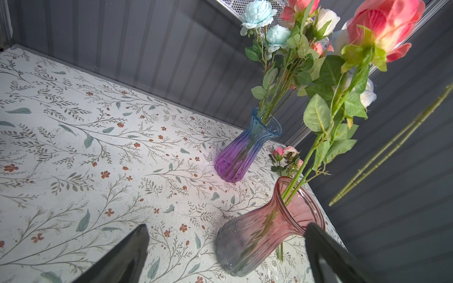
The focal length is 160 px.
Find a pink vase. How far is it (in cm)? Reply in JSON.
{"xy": [259, 235], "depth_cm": 28.0}
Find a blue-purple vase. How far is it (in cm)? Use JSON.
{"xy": [245, 149], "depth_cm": 44.6}
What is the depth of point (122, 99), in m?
0.501
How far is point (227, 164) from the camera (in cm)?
47.9
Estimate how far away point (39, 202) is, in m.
0.257
